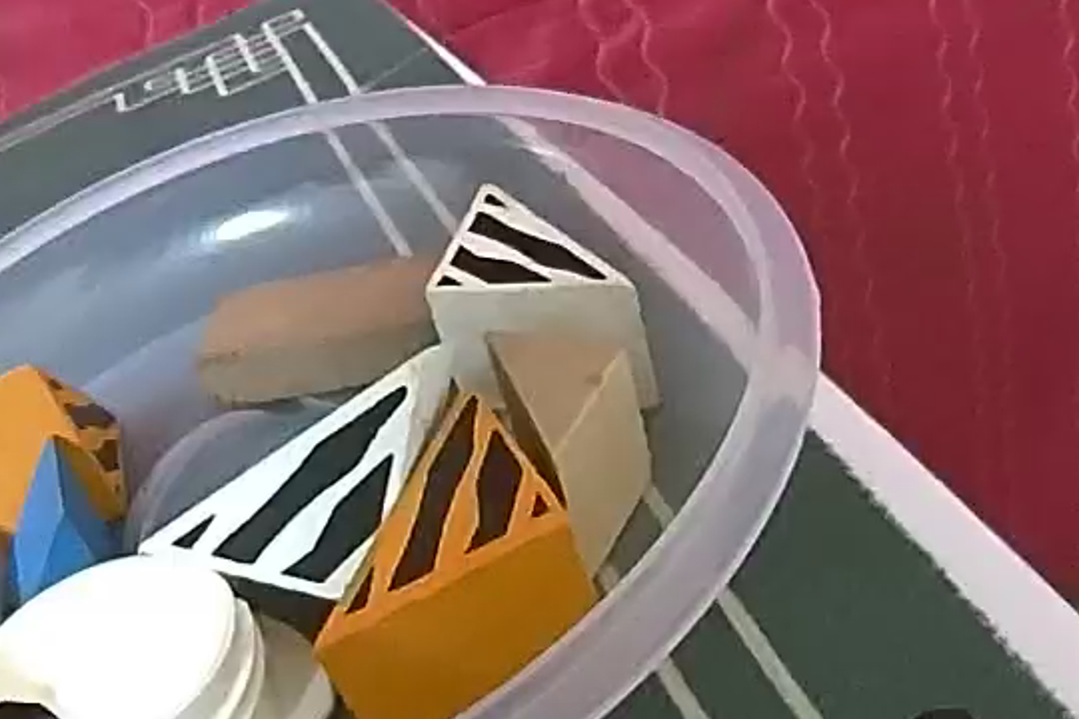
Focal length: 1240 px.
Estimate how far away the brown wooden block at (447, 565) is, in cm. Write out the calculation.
True size ~ 4.2 cm
Edge pixels: (323, 664), (550, 484)
Size in the image = sqrt((550 - 323)**2 + (664 - 484)**2) = 290 px
Depth = focal length * true size / size in the image = 1240 * 4.2 / 290 = 18.0 cm
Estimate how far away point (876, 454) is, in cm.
21.0
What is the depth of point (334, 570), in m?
0.187
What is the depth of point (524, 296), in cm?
22.3
